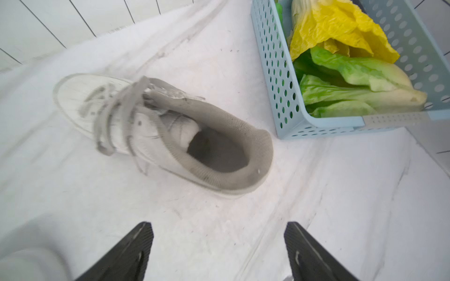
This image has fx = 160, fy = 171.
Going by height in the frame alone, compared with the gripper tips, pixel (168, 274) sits lower.
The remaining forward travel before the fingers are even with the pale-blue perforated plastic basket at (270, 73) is 20.3 centimeters.
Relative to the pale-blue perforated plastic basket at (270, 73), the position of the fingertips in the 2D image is lower.
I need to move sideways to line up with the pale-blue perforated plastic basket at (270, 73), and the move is 8.0 centimeters to the right.
